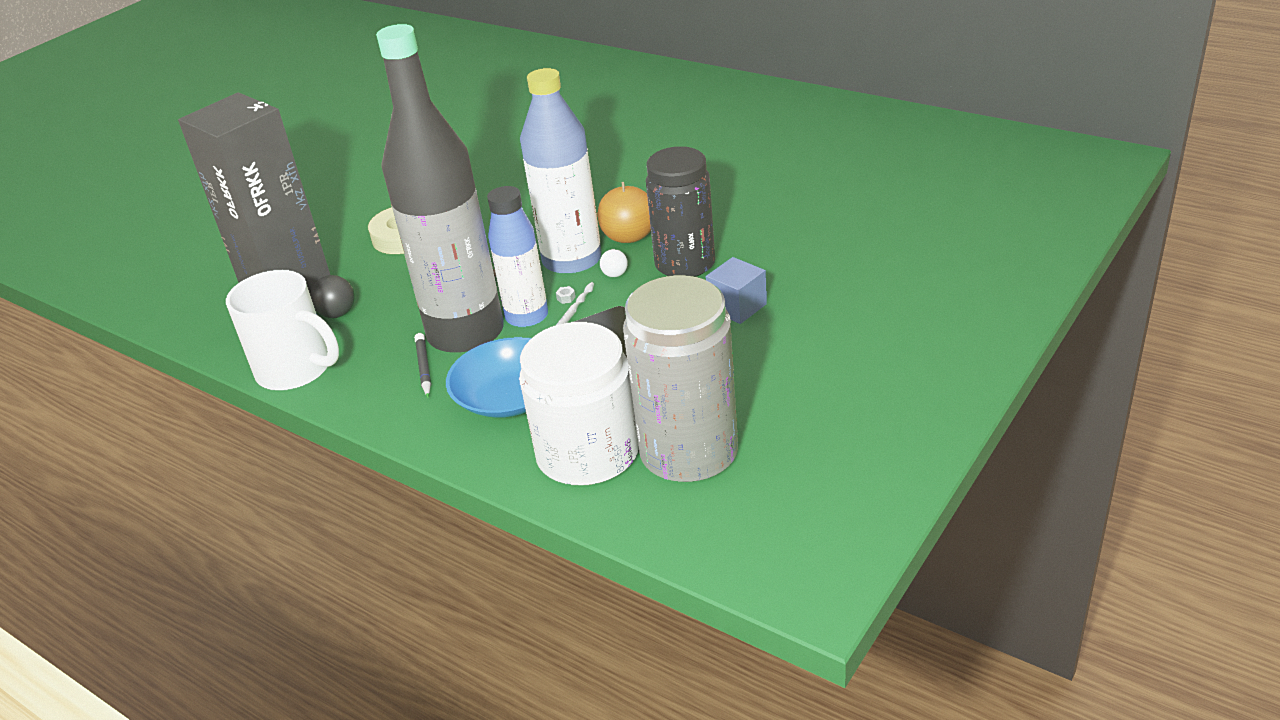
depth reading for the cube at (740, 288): 1075 millimeters.
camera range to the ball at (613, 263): 1162 millimeters.
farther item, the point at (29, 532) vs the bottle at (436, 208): The point at (29, 532).
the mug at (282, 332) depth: 1051 millimeters.
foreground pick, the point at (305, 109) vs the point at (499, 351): The point at (499, 351).
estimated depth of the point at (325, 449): 2449 millimeters.
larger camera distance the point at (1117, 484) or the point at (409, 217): The point at (1117, 484).
